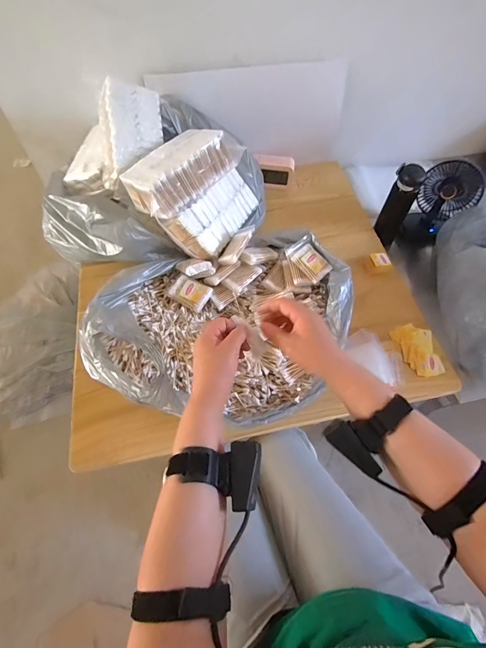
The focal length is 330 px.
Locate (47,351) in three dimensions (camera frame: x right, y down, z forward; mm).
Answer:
(-655, 91, 1119)

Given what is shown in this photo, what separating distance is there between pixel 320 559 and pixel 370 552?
77mm

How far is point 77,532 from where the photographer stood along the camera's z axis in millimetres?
956

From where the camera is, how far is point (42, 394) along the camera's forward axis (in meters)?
1.125

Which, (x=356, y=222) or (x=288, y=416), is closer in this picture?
(x=288, y=416)

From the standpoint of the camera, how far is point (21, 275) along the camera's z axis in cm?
140.3

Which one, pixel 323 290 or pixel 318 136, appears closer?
pixel 323 290

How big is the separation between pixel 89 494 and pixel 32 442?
0.288 metres

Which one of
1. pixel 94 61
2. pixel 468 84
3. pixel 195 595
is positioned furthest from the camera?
pixel 468 84

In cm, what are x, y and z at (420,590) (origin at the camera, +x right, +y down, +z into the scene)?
(25.7, 38.5, 48.3)

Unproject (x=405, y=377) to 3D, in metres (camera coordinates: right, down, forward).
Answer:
(0.337, 0.111, 0.693)

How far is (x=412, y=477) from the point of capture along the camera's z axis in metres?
0.366

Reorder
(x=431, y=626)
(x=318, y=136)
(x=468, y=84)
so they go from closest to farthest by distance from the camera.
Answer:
(x=431, y=626) → (x=318, y=136) → (x=468, y=84)

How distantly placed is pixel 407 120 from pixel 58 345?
5.538ft

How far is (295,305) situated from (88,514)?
0.950 meters

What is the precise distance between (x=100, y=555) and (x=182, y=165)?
1.042 m

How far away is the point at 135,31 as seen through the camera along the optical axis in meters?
0.798

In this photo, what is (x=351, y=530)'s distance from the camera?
1.739 ft

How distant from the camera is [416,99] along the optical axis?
1.388 metres

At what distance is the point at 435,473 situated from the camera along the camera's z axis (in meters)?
0.356

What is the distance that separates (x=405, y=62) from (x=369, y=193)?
0.720 metres

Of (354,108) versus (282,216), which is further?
(354,108)

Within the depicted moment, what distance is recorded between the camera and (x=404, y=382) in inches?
26.99
